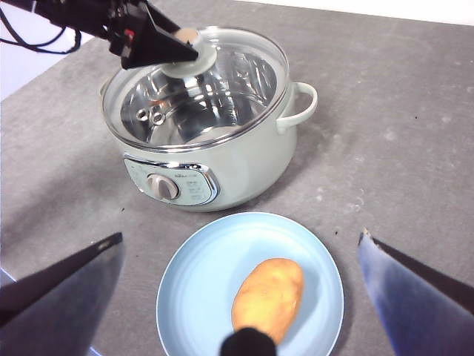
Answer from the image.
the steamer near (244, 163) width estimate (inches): 9
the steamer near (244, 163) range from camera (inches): 15
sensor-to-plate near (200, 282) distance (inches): 16
